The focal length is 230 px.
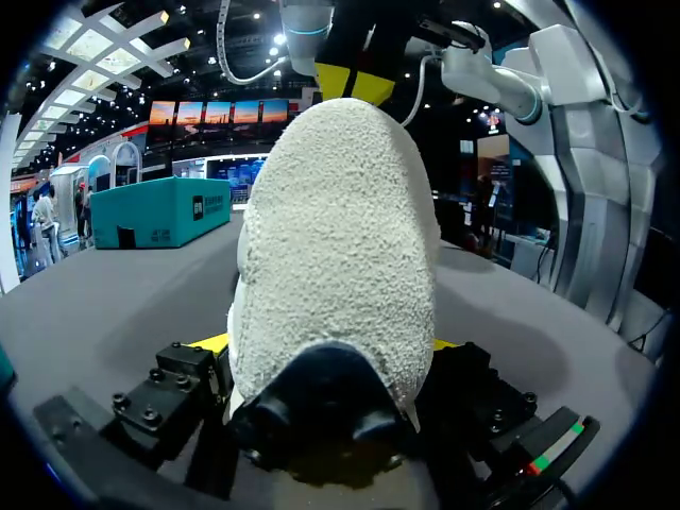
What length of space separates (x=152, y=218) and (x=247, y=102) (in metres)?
5.43

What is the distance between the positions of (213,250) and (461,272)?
42.5 centimetres

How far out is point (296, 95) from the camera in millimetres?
4441

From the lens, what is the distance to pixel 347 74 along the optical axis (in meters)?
0.09

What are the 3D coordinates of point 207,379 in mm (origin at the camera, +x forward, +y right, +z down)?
(59, -43, 43)

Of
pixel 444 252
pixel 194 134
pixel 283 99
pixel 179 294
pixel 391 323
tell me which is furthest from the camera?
pixel 283 99

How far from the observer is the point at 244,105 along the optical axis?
13.633 feet

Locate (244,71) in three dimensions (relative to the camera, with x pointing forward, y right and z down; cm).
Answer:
(354.5, -198.9, -414.0)

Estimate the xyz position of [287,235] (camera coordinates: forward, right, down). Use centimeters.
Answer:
(6.2, -1.3, -0.5)

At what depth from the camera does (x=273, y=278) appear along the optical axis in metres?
0.06

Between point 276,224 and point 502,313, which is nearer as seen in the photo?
point 276,224

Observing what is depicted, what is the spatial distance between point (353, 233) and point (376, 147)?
0.03 metres

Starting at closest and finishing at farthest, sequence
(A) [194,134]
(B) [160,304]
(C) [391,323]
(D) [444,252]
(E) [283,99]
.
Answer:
1. (C) [391,323]
2. (B) [160,304]
3. (D) [444,252]
4. (A) [194,134]
5. (E) [283,99]

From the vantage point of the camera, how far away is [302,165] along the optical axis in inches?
2.51

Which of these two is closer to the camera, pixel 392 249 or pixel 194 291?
pixel 392 249

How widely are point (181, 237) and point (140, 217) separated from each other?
4.33 inches

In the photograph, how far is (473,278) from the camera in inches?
11.09

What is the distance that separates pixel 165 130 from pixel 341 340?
20.280 ft

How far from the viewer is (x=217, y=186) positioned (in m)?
0.56

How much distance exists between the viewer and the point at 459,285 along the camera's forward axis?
26.0 cm

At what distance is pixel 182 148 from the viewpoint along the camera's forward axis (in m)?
3.98

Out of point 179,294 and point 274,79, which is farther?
point 274,79

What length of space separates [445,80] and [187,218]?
2.062 ft
